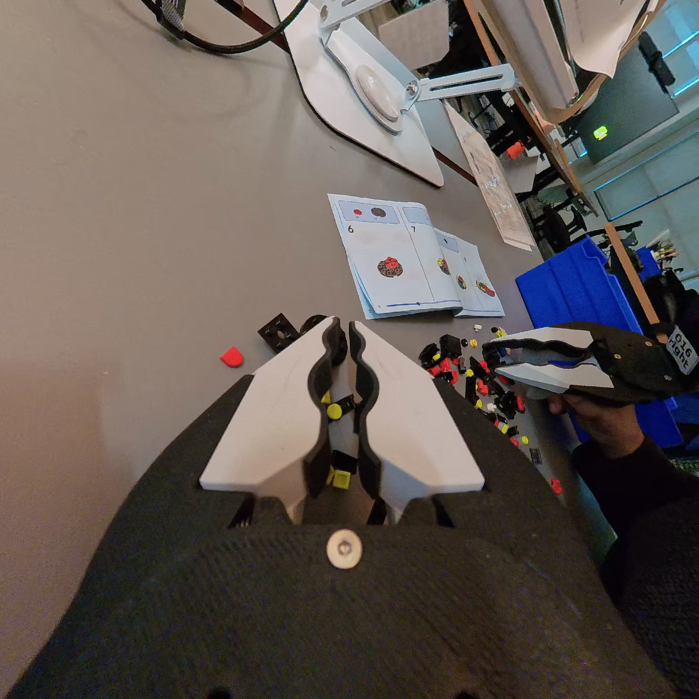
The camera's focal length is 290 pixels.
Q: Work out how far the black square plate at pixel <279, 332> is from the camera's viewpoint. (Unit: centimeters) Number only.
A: 14.5
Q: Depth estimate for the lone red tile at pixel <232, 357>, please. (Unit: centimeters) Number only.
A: 13.1
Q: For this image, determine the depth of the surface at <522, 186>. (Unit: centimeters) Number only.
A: 271.2
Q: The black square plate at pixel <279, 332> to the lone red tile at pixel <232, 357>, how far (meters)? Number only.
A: 0.025
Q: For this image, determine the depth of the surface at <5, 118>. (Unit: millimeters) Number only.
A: 108
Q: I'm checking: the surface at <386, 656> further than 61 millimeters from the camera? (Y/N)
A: N
